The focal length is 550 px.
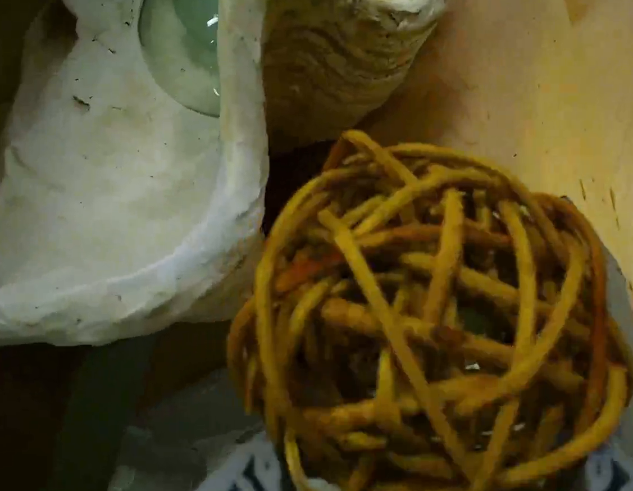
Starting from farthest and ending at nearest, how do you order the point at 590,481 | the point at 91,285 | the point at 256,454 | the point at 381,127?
1. the point at 381,127
2. the point at 91,285
3. the point at 256,454
4. the point at 590,481

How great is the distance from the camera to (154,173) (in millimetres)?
396

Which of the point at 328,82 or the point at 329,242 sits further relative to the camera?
the point at 328,82

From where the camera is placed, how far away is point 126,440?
30.4cm

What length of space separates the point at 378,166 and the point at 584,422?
0.208ft

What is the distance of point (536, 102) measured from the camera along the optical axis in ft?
0.882

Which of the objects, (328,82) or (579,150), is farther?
(328,82)

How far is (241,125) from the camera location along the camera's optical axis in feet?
0.654

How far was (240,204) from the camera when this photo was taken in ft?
0.683

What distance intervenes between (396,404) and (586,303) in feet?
0.136

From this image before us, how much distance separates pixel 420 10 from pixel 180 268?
148 millimetres

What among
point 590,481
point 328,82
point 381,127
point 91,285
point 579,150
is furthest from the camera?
point 381,127

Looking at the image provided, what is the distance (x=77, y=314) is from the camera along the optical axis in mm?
203

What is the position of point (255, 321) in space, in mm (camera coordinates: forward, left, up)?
(106, 12, -14)

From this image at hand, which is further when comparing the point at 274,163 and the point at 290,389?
the point at 274,163

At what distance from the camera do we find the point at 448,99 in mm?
329

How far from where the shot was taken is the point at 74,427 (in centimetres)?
38.7

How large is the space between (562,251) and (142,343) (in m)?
0.389

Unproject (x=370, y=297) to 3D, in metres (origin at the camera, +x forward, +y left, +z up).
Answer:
(0.090, -0.009, -0.008)

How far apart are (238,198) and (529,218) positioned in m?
0.128

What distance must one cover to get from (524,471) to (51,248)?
0.989 feet

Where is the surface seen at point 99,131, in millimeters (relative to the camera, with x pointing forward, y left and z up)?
(401, 151, 79)

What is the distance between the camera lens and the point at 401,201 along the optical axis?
0.328ft
